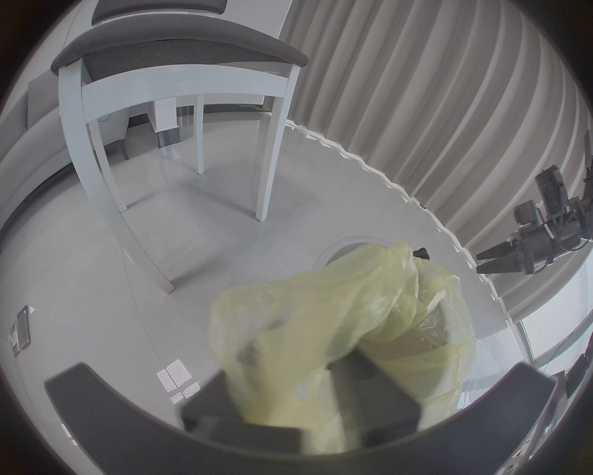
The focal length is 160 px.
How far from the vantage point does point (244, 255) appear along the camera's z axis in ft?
1.37

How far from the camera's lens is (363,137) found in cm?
111.0

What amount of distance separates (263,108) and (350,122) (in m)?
1.12

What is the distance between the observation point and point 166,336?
0.24 metres

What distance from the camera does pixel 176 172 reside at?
21.78 inches

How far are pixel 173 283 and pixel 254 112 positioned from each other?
1.98 metres

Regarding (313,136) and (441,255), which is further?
(313,136)

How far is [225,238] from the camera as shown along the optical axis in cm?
43.4

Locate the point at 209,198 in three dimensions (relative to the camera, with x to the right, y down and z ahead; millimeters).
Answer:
(-310, -143, 514)

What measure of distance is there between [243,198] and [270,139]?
0.919 feet

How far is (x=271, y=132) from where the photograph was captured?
31.4 centimetres

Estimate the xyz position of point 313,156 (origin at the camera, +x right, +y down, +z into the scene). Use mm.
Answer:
(110, -560, 1011)

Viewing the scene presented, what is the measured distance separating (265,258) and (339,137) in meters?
1.35

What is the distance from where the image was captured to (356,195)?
813 mm

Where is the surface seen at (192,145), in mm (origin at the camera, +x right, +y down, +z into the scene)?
(-591, -528, 729)

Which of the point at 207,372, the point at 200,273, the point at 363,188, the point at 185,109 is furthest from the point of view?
the point at 185,109

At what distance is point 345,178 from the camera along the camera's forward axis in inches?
35.95

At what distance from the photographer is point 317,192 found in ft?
2.34

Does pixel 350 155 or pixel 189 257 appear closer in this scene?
pixel 189 257

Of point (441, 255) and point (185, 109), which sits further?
point (185, 109)

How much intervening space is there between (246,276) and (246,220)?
0.19m

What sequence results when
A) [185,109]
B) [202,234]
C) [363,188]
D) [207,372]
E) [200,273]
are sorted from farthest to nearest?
[185,109] → [363,188] → [202,234] → [200,273] → [207,372]

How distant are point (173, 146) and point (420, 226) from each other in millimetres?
1544
